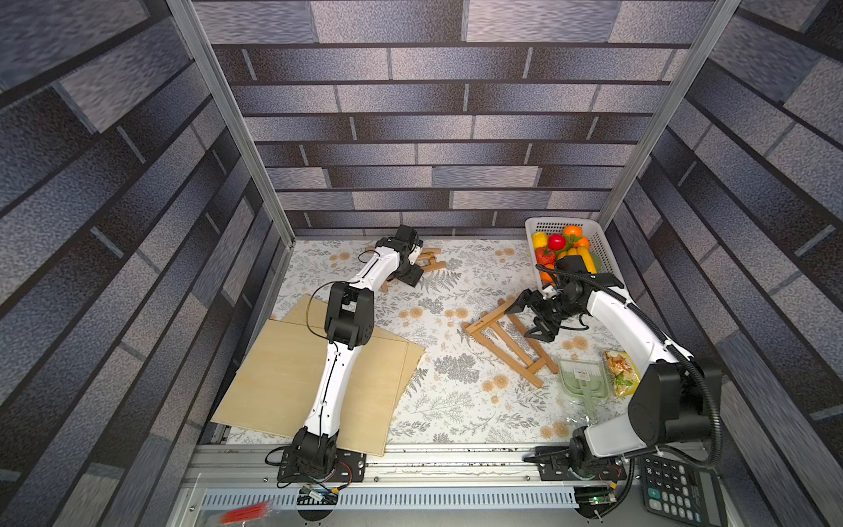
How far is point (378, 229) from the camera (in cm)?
124.5
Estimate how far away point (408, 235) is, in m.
0.929
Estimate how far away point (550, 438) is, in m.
0.797
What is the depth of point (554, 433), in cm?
80.2
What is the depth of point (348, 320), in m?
0.666
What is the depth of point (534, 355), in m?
0.933
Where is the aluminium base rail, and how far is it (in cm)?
(491, 483), 74.9 cm
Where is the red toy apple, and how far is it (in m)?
(556, 242), 1.090 m
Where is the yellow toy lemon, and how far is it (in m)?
(539, 240), 1.140 m
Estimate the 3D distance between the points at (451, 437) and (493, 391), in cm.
16.5
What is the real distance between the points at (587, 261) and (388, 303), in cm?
64.6
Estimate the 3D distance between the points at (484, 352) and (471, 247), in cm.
43.0
